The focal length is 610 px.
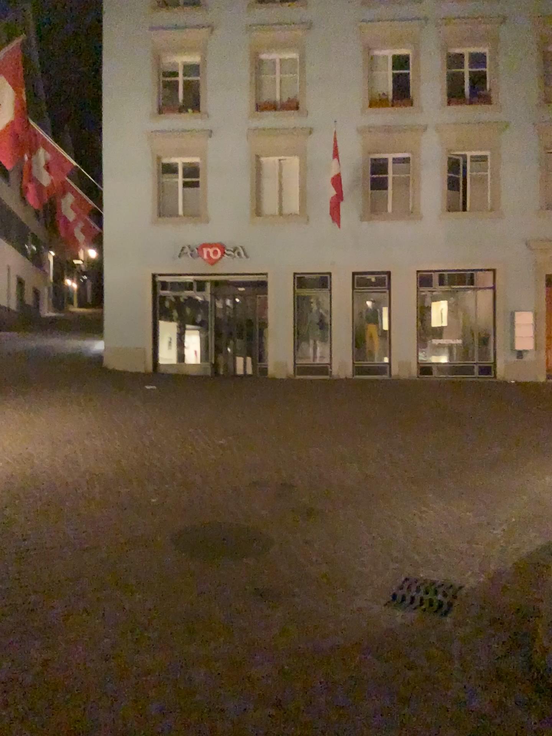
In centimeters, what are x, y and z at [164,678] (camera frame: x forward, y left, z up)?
(261, 47, -136)

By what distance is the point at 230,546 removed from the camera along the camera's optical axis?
13.6 ft

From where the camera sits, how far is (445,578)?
12.4 ft

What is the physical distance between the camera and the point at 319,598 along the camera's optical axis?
3.44 m

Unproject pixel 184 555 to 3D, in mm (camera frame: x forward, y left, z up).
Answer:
(3969, 589, -1265)

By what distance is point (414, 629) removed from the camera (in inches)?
122

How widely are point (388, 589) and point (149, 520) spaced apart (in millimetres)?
1894

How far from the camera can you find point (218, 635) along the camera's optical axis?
2979mm

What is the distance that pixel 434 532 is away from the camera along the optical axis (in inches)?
178

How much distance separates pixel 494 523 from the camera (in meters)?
4.59

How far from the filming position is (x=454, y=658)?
9.30 ft

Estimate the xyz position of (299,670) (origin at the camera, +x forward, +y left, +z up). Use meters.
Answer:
(2.71, -0.11, -1.37)

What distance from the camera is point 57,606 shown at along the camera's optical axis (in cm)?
320

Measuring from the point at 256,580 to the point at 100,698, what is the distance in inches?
51.4
